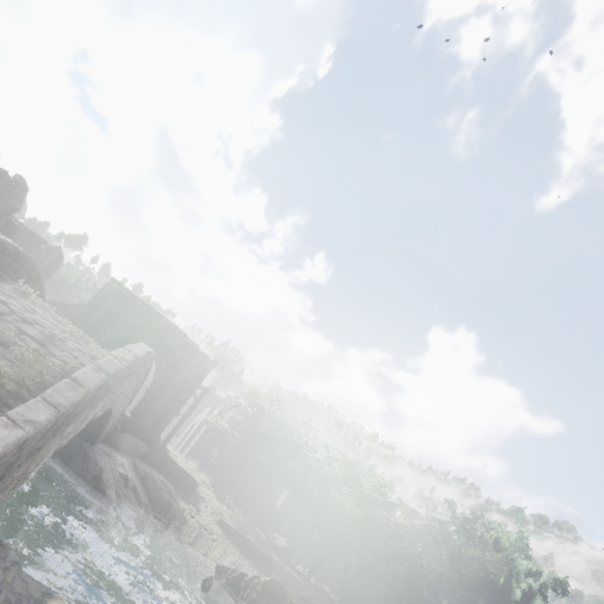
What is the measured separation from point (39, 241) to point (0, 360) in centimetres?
4289

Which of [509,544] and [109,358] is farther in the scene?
[509,544]

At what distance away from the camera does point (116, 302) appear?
79.8 feet

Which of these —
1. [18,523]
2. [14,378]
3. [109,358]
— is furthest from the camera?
[18,523]

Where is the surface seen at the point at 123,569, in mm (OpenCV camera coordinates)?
(-5242, 7885, 12114)

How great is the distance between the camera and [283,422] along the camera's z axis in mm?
34572

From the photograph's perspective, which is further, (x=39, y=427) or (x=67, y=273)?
(x=67, y=273)

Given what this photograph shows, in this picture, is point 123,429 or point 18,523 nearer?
point 18,523

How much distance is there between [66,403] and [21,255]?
6.15 m

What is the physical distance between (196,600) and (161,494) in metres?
5.12

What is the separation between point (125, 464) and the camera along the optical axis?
15.1 meters

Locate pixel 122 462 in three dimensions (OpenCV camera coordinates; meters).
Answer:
(-6.43, 5.75, 15.07)

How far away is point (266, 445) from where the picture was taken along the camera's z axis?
3325 centimetres

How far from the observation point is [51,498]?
38.2ft

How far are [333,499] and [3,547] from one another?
26.5m

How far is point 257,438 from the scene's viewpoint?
32293 millimetres

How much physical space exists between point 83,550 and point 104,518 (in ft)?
3.34

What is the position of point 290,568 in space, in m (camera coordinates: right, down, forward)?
(-0.78, 16.59, 26.25)

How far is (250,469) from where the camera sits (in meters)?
32.6

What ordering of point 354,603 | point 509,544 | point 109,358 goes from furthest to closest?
point 354,603 > point 509,544 > point 109,358

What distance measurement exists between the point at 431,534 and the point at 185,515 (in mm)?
21513

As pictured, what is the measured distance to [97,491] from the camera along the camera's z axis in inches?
490

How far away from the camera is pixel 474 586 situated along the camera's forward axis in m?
29.9
